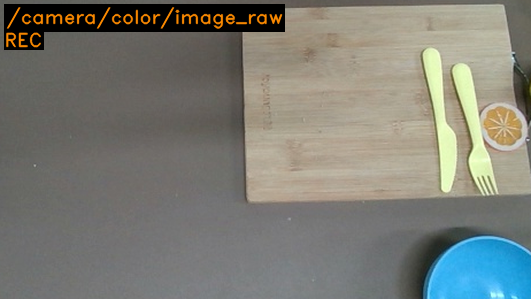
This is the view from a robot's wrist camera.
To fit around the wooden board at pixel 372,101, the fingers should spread 23.9 cm.
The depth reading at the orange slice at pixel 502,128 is 52.2 cm.
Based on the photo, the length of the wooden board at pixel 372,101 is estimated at 35.1 cm.
